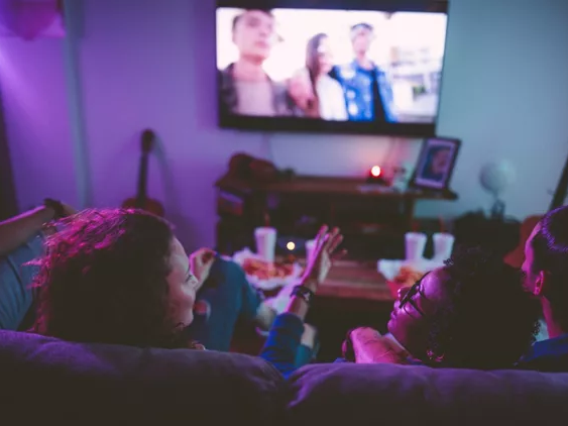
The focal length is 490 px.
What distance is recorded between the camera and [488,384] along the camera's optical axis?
77cm

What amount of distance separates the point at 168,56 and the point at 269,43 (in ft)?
2.37

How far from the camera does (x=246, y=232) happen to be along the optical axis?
304cm

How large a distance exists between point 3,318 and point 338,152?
2260 millimetres

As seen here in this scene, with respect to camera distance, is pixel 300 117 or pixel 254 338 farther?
pixel 300 117

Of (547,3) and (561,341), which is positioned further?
(547,3)

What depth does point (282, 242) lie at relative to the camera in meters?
2.78

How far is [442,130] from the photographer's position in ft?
10.5

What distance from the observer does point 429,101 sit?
118 inches

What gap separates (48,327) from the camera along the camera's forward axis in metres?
0.93

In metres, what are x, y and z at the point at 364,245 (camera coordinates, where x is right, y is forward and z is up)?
(0.49, 2.95, -0.20)

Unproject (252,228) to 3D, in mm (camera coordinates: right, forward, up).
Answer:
(-190, 3039, -96)

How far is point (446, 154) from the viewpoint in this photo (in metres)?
2.95

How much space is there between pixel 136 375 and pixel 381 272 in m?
1.52

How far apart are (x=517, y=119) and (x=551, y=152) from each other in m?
0.33

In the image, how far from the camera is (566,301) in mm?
1116

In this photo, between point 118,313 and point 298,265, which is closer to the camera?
point 118,313

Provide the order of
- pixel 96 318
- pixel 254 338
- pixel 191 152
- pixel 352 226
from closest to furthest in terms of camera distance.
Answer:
1. pixel 96 318
2. pixel 254 338
3. pixel 352 226
4. pixel 191 152

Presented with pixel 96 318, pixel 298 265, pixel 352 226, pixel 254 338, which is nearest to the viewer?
pixel 96 318

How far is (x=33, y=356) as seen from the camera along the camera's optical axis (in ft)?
2.66

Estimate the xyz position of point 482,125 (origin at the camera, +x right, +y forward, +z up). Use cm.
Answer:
(130, 315, 57)

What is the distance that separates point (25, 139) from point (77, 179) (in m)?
0.41

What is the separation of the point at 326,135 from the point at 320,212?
551 millimetres
